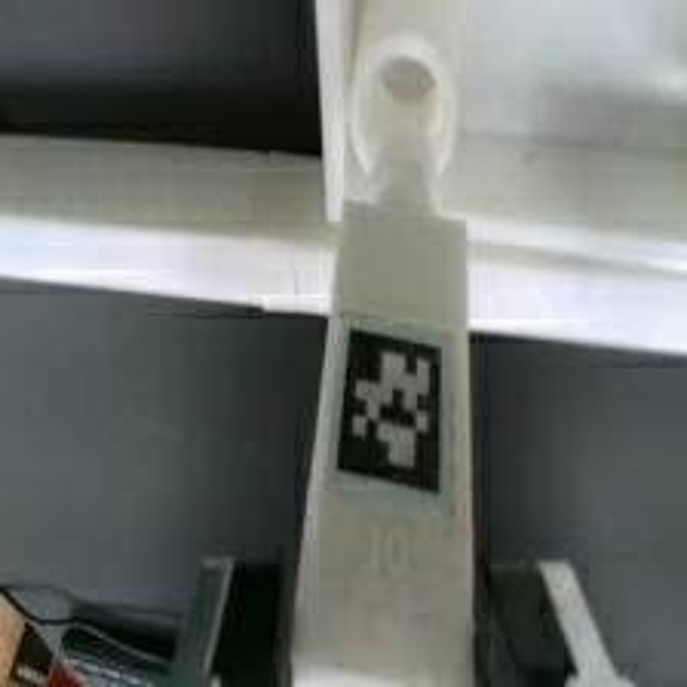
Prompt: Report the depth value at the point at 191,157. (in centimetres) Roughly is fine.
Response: Along the camera's viewing axis, the point at 191,157 is 20 cm out.

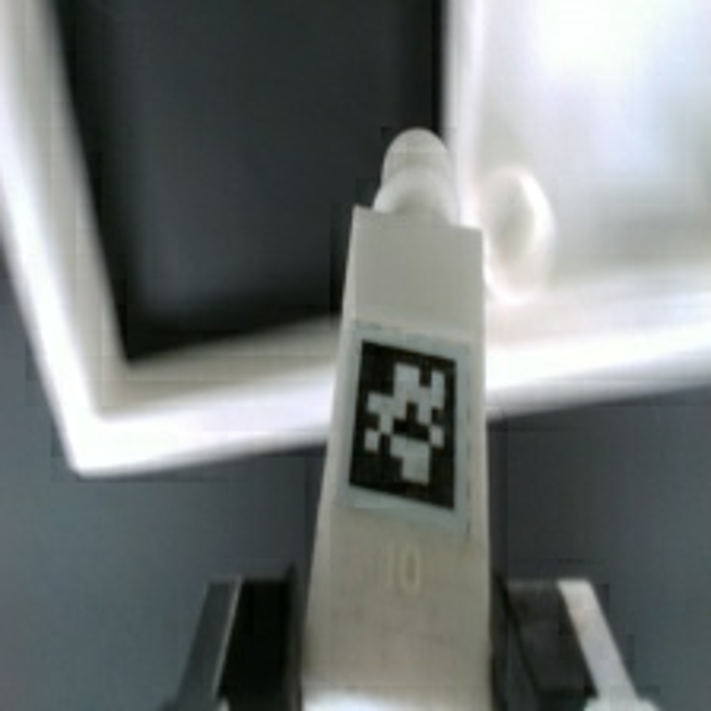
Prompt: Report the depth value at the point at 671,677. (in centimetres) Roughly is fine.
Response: Along the camera's viewing axis, the point at 671,677 is 32 cm out.

